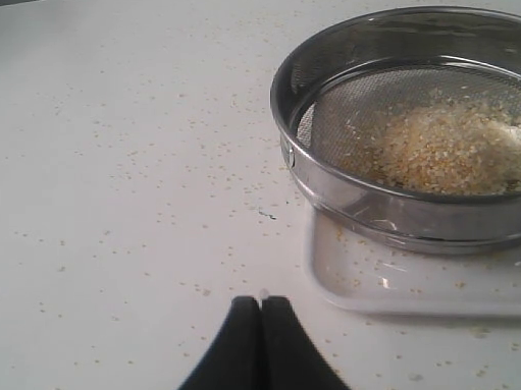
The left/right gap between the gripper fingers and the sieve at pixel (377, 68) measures 0.096 m right.
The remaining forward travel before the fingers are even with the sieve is 0.303 m.
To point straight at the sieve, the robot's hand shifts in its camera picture up.
